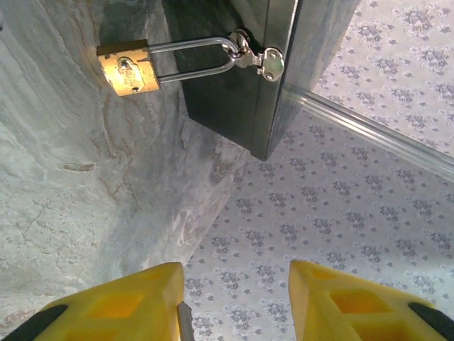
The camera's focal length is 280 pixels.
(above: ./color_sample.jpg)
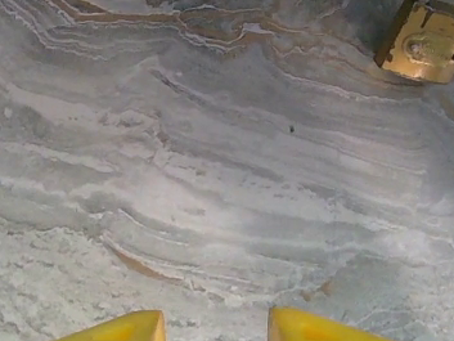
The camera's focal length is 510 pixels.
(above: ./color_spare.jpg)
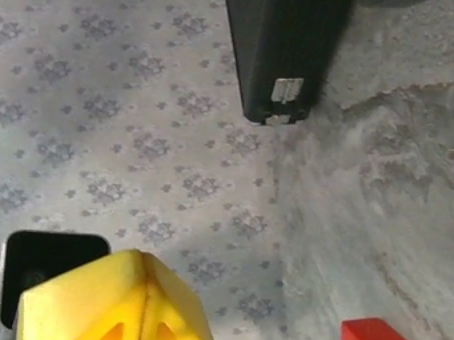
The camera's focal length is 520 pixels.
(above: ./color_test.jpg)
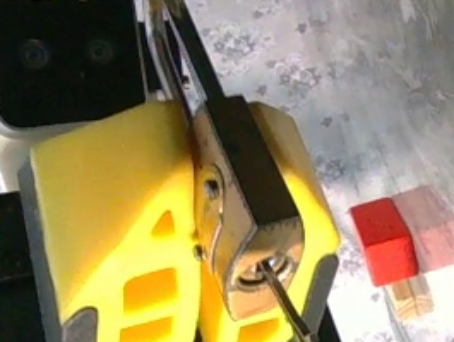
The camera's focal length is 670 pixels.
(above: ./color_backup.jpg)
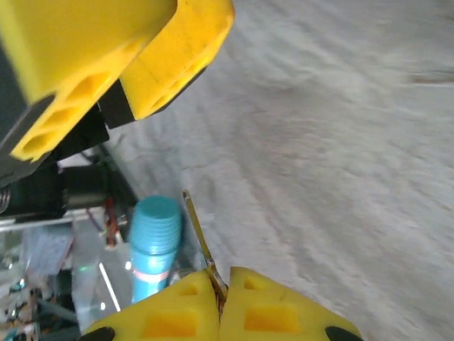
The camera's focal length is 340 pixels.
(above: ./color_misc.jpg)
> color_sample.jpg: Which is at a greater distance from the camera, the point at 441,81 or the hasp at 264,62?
the point at 441,81
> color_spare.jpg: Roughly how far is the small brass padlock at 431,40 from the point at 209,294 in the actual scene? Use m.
0.112 m
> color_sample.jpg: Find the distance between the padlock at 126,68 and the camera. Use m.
0.144 m
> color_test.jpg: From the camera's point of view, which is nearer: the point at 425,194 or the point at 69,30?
the point at 425,194
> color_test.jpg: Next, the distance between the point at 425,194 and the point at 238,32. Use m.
0.261 m
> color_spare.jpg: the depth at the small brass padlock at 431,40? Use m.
0.172 m
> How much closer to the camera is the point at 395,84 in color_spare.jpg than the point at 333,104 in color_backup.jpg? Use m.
0.594 m
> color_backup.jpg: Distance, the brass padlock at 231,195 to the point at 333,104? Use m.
0.696 m
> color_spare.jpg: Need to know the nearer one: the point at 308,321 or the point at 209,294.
the point at 308,321
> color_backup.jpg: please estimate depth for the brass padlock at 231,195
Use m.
0.103 m
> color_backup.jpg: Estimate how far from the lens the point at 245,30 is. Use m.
0.792 m
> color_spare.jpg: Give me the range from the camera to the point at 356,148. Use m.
0.181 m
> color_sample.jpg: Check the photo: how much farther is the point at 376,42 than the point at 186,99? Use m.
0.323 m
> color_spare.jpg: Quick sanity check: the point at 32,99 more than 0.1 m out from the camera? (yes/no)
yes
